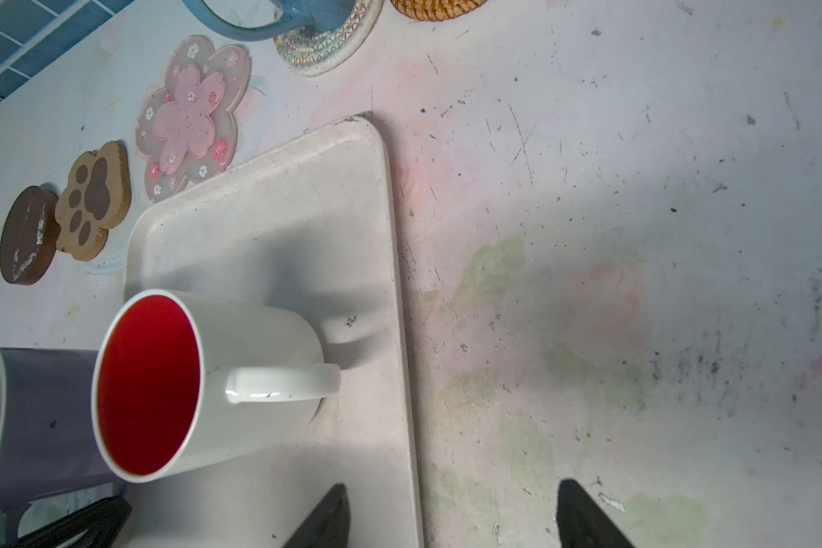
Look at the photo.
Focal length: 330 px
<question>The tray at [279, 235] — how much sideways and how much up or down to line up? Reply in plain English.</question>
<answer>125 millimetres to the left and 21 millimetres up to line up with the tray at [279, 235].</answer>
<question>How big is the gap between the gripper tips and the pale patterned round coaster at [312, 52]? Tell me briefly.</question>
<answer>306 millimetres in a straight line.</answer>
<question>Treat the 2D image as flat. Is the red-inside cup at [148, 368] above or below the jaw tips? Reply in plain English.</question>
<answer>The red-inside cup at [148, 368] appears above the jaw tips in the 2D image.</answer>
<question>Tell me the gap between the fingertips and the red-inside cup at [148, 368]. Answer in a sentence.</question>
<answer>That's about 192 millimetres.</answer>
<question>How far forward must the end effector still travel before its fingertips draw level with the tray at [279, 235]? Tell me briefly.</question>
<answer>187 millimetres or so.</answer>
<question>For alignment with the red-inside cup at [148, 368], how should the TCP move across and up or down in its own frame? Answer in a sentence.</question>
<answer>Aligning the claw with the red-inside cup at [148, 368] in the end effector's frame takes 166 millimetres to the left and 24 millimetres down.</answer>
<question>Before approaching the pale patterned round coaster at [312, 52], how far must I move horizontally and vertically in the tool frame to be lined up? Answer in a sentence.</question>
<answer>To line the gripper up with the pale patterned round coaster at [312, 52] in its own frame, it should move 103 millimetres to the left and 137 millimetres up.</answer>
